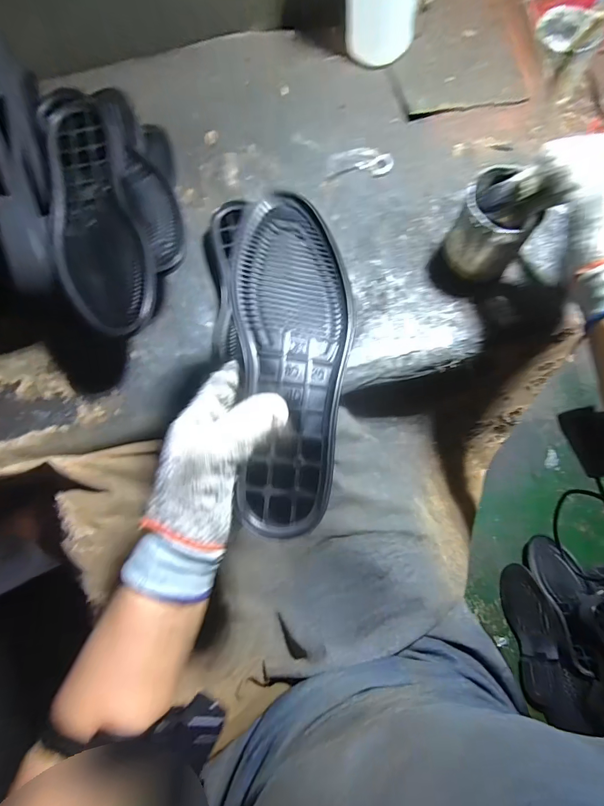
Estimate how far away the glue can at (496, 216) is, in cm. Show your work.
Endpoints: (524, 168), (450, 272)
Actual size ≈ 15.0 cm
Apparent size = √((524 - 450)² + (272 - 168)²) = 128 px
Focal length ≈ 370 px
Depth = focal length × actual size / apparent size = 370 × 15.0 / 128 = 43.4 cm
